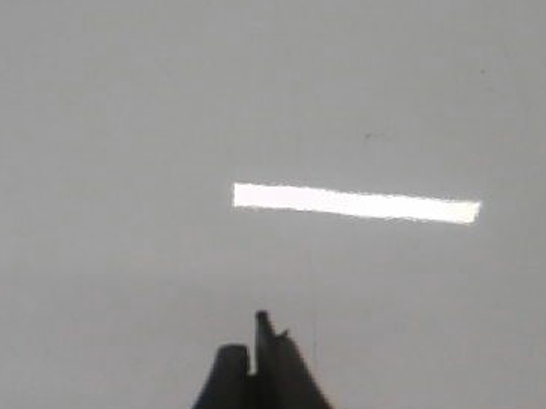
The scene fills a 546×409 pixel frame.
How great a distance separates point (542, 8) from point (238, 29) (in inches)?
5.13

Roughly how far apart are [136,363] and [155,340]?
0.041 ft

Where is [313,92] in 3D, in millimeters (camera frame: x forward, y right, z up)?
(321, 18, 48)

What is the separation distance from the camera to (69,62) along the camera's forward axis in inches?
12.79

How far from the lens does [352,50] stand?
0.322 meters

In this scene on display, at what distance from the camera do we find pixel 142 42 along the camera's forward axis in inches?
12.79

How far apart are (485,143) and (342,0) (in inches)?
3.42

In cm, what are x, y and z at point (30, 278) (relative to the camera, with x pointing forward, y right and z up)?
(31.7, -10.4, -3.2)

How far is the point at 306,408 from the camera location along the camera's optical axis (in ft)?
0.297

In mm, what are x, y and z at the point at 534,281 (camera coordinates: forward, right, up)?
(311, 108, -32)

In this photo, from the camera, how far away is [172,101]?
0.322m

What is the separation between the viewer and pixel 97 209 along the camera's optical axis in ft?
1.045

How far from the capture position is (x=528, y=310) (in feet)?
1.016

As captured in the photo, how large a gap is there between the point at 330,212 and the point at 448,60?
0.272ft

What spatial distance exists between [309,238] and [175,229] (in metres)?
0.057

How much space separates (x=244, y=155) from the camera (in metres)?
0.319

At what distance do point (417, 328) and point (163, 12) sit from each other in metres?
0.175

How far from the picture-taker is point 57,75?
324 mm
